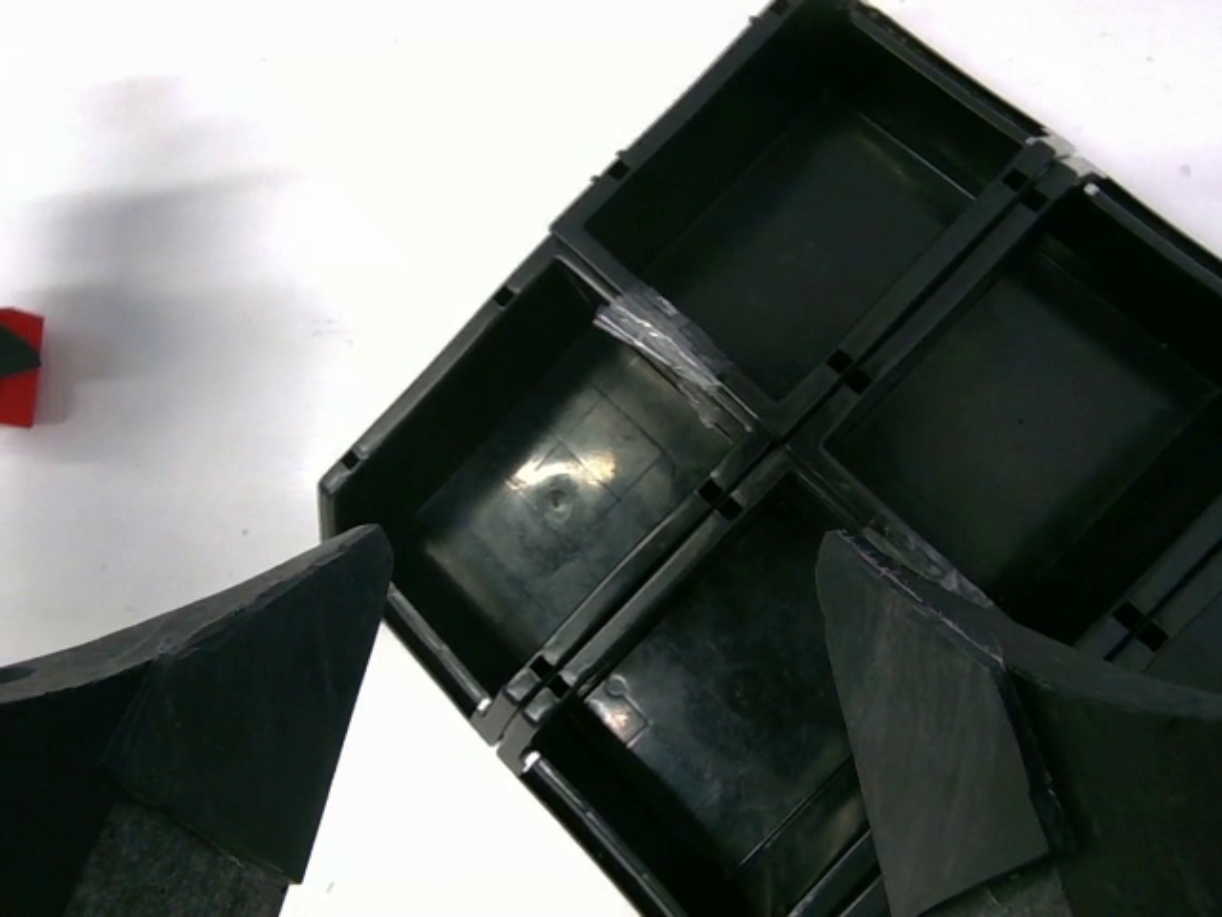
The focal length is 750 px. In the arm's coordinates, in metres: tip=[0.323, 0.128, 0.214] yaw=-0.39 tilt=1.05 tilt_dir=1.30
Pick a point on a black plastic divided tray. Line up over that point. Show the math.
Black plastic divided tray: at (774, 201)
Going straight down, the gripper lands at: (687, 561)
Error right in the image ≈ 0.033 m
Error up in the image ≈ 0.170 m
Image right, in the arm's axes = (cos(yaw), sin(yaw)) = (cos(-0.39), sin(-0.39)) = (0.925, -0.380)
Image up, in the arm's axes = (-sin(yaw), cos(yaw)) = (0.380, 0.925)
Move = error right · image right + error up · image up = 0.033 · (0.925, -0.380) + 0.170 · (0.380, 0.925) = (0.095, 0.145) m
New position = tip + move = (0.323, 0.128) + (0.095, 0.145) = (0.418, 0.273) m
Distance to move = √(0.095² + 0.145²) = 0.173 m
Already lined up (within 0.02 m)? 0.173 ≥ 0.02, so no
